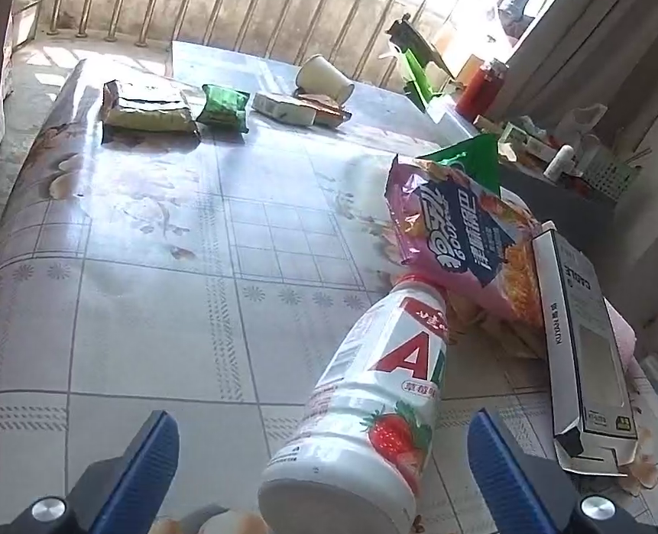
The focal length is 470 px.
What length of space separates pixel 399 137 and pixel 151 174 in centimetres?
50.3

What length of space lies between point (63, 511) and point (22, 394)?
0.161 m

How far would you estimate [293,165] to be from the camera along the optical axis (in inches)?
18.07

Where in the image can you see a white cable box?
(586, 362)

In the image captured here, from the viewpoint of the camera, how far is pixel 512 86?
4.129 ft

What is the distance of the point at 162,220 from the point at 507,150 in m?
0.966

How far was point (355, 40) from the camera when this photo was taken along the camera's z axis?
2087 mm

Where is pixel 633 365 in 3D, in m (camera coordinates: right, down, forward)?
(0.342, 0.105, 0.439)

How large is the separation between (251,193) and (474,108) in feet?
3.271

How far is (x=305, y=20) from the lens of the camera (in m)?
1.982

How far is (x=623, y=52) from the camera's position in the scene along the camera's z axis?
3.689 feet

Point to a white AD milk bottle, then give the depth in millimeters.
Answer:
(367, 424), 180 millimeters

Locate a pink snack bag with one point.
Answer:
(462, 246)

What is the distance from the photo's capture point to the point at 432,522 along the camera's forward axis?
223 mm

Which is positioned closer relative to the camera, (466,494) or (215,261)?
(466,494)

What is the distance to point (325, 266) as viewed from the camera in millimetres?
356

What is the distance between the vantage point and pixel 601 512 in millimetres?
66

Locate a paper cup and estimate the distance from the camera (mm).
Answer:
(324,79), 755 mm

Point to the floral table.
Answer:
(138,300)

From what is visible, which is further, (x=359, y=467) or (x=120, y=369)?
(x=120, y=369)

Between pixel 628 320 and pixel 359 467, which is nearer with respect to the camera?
pixel 359 467

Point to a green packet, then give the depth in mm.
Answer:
[225, 104], 457 mm

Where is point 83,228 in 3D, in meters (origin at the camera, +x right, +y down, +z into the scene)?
(-0.163, -0.027, 0.282)
